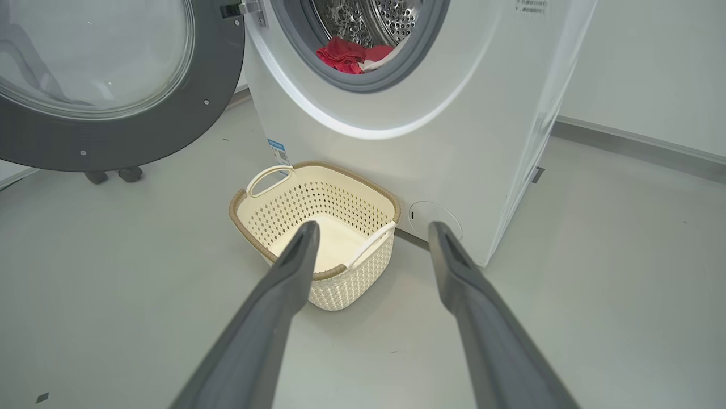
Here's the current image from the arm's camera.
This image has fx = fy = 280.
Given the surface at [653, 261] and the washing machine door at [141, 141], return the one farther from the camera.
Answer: The surface at [653, 261]
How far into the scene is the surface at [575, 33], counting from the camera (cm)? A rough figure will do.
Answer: Approx. 35 centimetres
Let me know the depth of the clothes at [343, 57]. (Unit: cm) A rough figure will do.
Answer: Approx. 48 centimetres
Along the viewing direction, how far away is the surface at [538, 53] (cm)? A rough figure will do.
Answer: Approx. 29 centimetres
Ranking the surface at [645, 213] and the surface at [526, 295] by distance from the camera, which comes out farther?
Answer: The surface at [645, 213]
